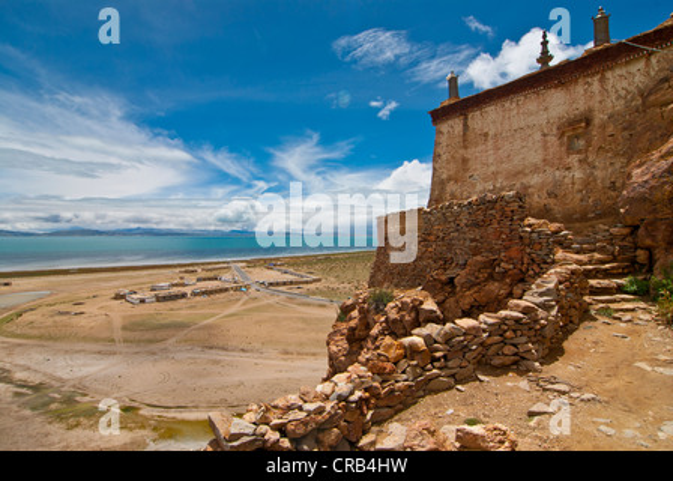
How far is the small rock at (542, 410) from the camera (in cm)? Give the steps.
Endpoints: (526, 413), (554, 410)
Real size ~ 39.9 cm
Apparent size = sqrt((554 - 526)**2 + (413 - 410)**2) = 28 px
Focal length ~ 300 px
Depth = focal length * real size / apparent size = 300 * 39.9 / 28 = 427.5 cm
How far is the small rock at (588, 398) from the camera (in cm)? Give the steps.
Endpoints: (578, 399), (600, 399)
Real size ~ 33.7 cm
Apparent size = 600 - 578 = 22 px
Depth = focal length * real size / apparent size = 300 * 33.7 / 22 = 459.5 cm
